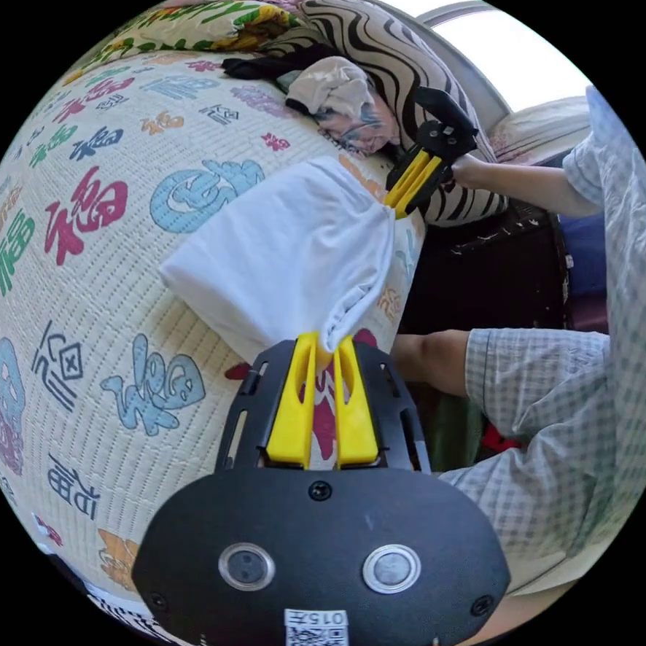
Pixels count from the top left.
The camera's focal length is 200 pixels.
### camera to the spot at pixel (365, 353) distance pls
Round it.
About 10 centimetres from the camera.

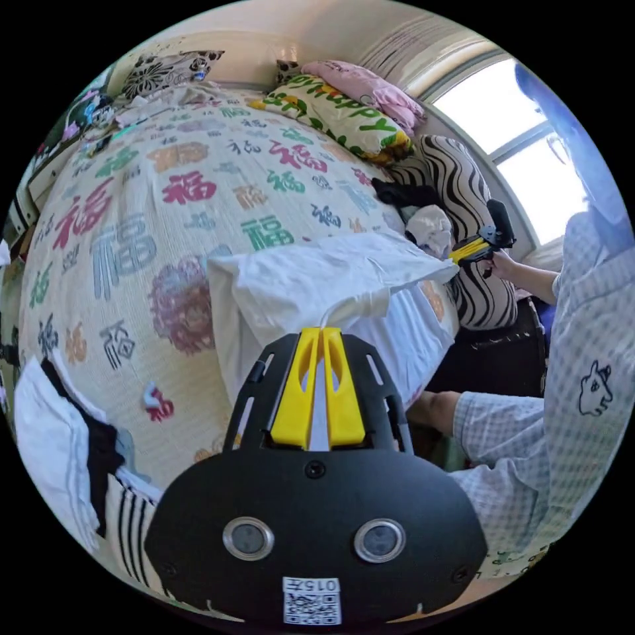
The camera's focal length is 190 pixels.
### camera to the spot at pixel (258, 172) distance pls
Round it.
About 42 centimetres from the camera.

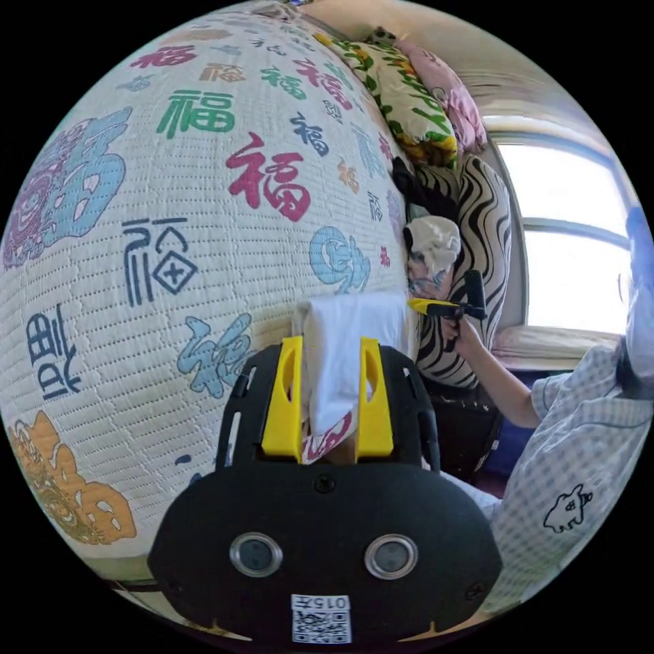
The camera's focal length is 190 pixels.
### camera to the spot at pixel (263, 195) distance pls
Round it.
About 18 centimetres from the camera.

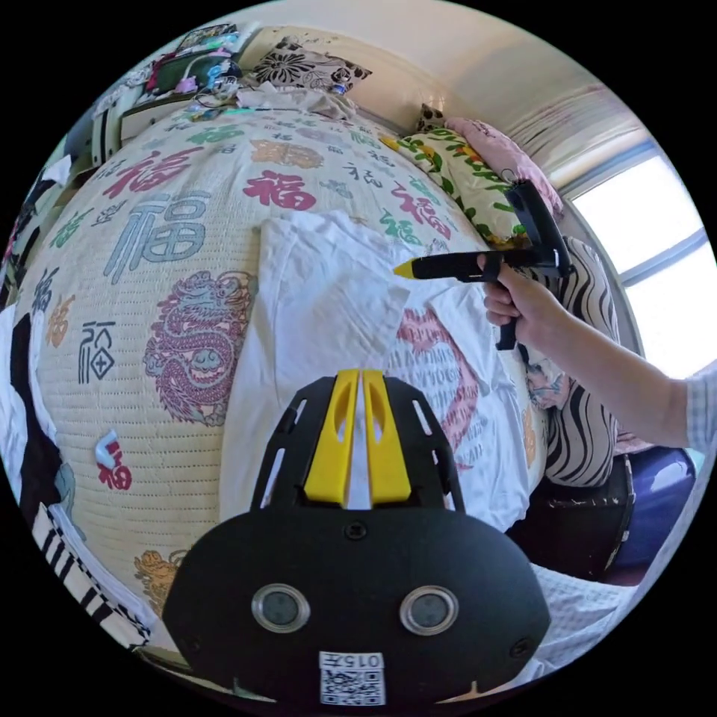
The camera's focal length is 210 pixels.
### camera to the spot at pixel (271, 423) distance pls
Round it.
About 20 centimetres from the camera.

